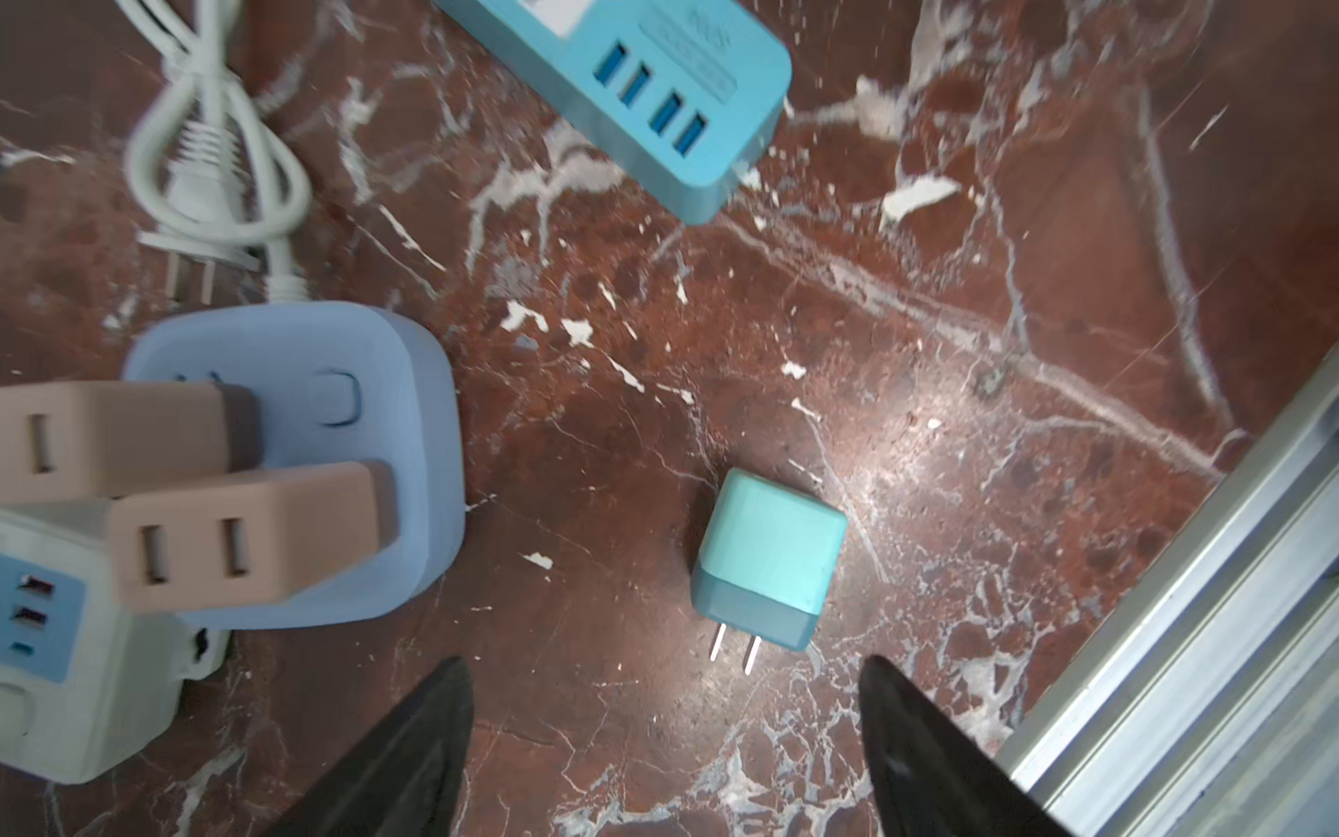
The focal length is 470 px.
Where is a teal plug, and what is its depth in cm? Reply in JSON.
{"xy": [768, 559], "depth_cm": 15.3}
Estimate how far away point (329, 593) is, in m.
0.152
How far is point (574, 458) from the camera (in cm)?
17.9
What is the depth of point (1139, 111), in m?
0.170
